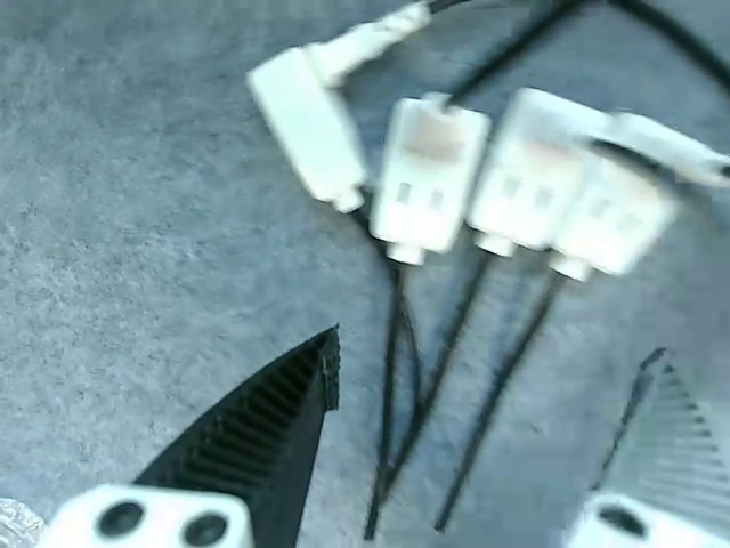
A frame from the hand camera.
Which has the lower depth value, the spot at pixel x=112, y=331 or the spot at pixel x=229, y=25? spot at pixel x=229, y=25
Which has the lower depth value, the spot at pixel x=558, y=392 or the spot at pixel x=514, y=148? spot at pixel x=514, y=148
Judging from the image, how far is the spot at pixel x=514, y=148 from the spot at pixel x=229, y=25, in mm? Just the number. 121
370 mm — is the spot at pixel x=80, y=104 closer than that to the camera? Yep.
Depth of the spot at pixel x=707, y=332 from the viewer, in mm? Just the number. 204
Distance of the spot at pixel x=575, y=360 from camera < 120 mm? Nope.
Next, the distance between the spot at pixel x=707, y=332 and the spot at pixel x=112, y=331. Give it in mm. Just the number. 259
